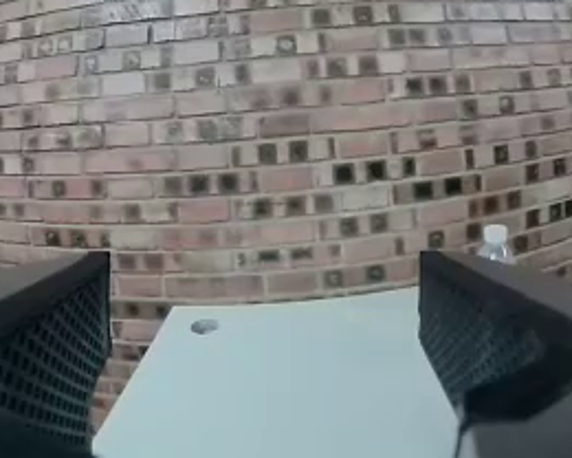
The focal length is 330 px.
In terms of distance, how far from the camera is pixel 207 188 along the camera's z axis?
0.712m

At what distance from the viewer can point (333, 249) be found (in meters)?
0.760

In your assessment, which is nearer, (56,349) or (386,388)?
(56,349)

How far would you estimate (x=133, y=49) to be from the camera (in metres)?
0.620

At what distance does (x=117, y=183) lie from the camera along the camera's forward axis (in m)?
0.703

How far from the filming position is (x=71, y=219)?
0.722 metres

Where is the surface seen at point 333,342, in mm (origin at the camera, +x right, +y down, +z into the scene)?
(84, 207, 629)

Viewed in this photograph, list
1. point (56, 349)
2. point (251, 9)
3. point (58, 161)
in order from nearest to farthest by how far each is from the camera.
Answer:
point (56, 349) < point (251, 9) < point (58, 161)

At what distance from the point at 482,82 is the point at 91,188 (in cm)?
95.7

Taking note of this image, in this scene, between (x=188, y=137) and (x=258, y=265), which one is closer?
(x=188, y=137)

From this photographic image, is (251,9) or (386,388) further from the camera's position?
(251,9)

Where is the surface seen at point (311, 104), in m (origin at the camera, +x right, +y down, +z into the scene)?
(0.057, -0.260, 0.672)

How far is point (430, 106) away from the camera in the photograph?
0.684 meters

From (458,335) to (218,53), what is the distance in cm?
70.4

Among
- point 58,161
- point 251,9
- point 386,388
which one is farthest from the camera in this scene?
point 58,161

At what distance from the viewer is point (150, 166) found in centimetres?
69.4

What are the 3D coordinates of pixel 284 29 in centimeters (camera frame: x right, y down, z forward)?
(0.2, -42.3, 62.3)

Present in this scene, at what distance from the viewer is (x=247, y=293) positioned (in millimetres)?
780

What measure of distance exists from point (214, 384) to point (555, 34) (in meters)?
1.099

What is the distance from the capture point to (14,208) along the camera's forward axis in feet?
2.336

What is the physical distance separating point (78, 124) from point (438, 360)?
2.671 feet

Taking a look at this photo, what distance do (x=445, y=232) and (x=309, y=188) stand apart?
339 millimetres

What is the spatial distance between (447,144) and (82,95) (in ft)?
2.814
